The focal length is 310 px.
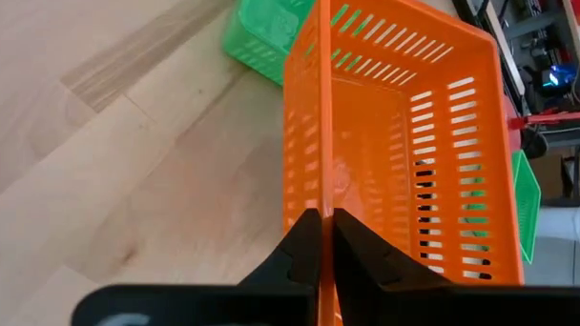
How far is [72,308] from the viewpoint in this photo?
6.63 inches

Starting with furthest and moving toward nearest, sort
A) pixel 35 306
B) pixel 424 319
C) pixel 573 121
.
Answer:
pixel 573 121 → pixel 35 306 → pixel 424 319

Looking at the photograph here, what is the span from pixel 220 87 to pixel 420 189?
0.162 meters

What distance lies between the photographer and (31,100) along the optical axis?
168 millimetres

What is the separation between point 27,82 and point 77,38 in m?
0.039

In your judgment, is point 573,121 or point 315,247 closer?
point 315,247

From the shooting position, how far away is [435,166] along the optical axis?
176 mm

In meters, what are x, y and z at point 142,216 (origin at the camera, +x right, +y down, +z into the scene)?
(-0.094, 0.034, 0.196)

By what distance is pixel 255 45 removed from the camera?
0.213m

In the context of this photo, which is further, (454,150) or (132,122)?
(132,122)

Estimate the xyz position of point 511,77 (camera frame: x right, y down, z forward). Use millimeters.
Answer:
(466, -179, 643)

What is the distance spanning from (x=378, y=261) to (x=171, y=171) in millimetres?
176

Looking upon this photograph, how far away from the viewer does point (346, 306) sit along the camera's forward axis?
79 millimetres

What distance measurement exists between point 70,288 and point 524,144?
780mm

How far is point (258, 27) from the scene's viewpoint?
27.3 centimetres

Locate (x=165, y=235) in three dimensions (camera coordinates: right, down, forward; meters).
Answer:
(-0.082, 0.048, 0.203)

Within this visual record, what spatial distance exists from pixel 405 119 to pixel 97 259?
203 millimetres

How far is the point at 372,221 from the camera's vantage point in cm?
17.3

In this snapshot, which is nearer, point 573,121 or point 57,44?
point 57,44

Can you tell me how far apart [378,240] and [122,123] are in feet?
0.588

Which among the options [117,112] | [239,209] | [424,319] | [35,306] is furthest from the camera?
[239,209]

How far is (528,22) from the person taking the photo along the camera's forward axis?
1995 mm

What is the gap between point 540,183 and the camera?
2790mm
